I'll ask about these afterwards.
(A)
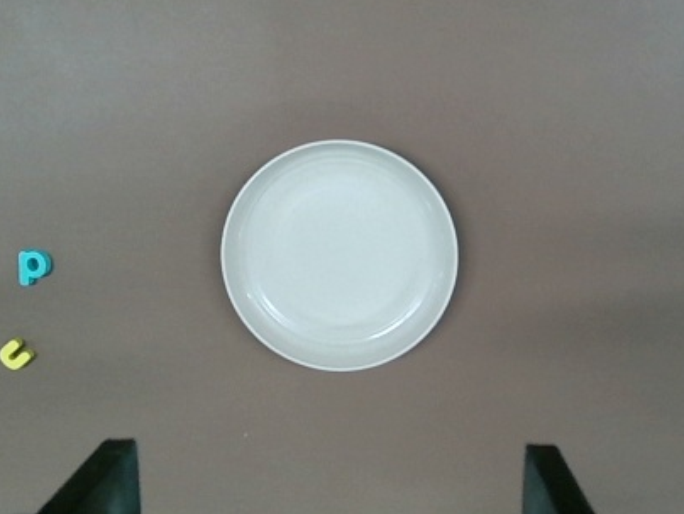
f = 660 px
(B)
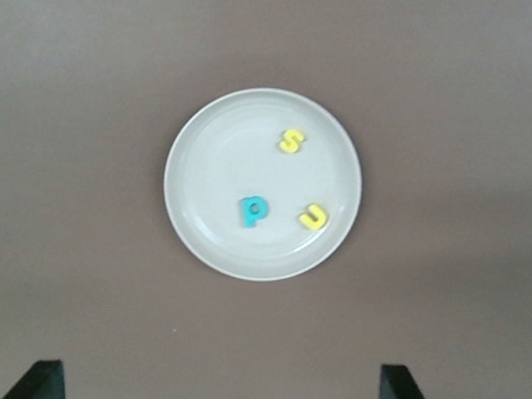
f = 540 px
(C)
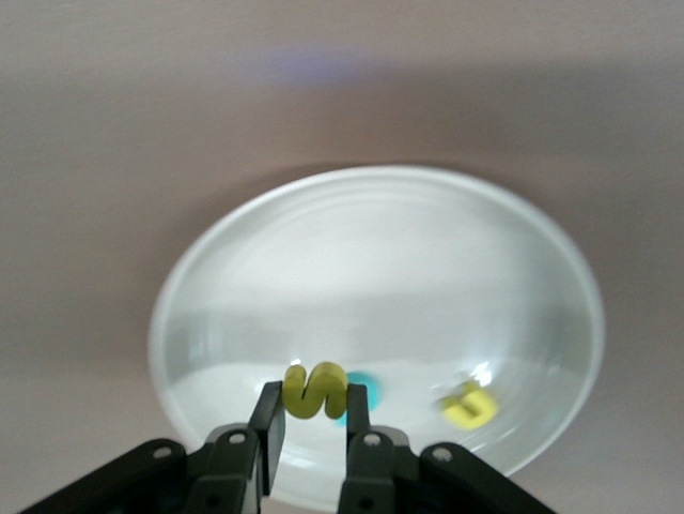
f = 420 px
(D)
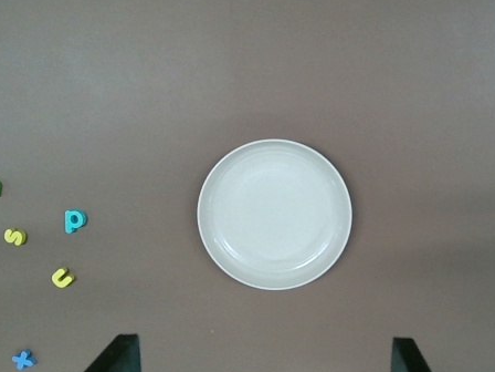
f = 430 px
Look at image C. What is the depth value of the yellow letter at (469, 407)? Around 21.9 cm.
